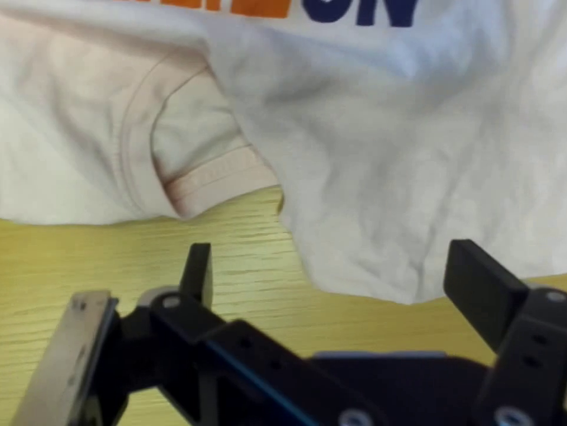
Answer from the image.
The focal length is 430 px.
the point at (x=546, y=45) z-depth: 23.5 centimetres.
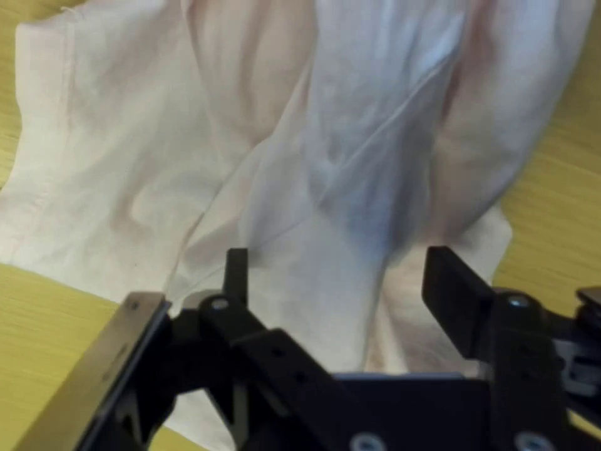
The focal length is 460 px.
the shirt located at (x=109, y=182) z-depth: 19.5 centimetres.
